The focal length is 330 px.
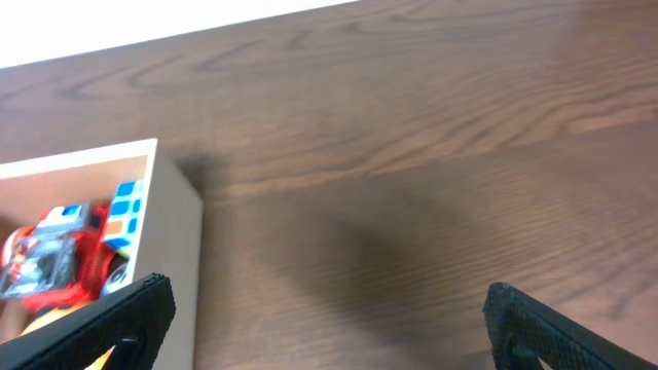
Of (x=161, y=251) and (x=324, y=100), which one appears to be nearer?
(x=161, y=251)

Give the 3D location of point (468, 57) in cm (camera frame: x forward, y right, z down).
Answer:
(44.6, 19.2, -17.0)

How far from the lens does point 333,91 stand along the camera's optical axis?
1.410 ft

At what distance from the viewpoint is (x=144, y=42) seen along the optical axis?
1.752 ft

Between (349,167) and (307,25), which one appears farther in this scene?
(307,25)

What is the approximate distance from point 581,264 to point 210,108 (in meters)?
0.432

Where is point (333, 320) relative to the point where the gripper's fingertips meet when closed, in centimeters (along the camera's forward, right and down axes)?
(18.0, 0.7, 7.8)

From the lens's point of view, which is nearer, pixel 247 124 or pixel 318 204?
pixel 318 204

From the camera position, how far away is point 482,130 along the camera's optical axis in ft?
1.227

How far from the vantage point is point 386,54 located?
1.523ft

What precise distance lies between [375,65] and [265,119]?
0.555ft

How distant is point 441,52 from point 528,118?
5.94 inches

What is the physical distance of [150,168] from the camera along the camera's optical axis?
255 mm

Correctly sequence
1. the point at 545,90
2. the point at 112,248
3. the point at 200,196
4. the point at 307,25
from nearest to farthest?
the point at 112,248, the point at 200,196, the point at 545,90, the point at 307,25

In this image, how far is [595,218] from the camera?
30.3cm

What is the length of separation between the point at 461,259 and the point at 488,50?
31.1cm

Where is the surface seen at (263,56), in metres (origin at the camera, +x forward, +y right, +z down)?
(0.486, -0.091, -0.187)

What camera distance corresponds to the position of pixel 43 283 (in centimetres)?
23.5

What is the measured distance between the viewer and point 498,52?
44.6 centimetres

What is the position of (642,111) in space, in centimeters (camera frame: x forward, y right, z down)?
(36.8, 35.2, -8.0)

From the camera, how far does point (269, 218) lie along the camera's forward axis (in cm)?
33.4

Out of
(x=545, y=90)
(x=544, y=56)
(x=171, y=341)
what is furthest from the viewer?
(x=544, y=56)

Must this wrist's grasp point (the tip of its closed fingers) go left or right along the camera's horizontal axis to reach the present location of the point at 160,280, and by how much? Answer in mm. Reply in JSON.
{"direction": "left", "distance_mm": 45}

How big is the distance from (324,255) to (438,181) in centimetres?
13.9

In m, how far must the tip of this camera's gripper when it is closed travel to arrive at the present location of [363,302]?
0.199

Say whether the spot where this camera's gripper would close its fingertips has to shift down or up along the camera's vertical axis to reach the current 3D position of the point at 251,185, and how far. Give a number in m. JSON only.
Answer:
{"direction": "up", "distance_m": 0.033}

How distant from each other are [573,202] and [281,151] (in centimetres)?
29.9
